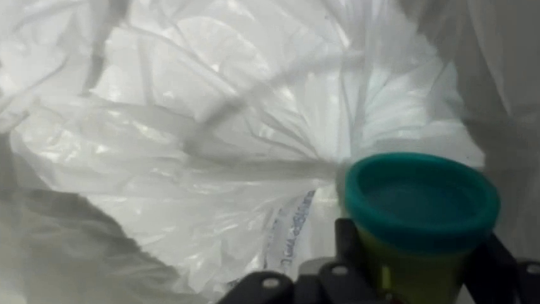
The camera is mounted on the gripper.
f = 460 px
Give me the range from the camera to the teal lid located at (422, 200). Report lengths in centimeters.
15.6 cm.
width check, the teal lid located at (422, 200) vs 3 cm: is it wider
Yes.
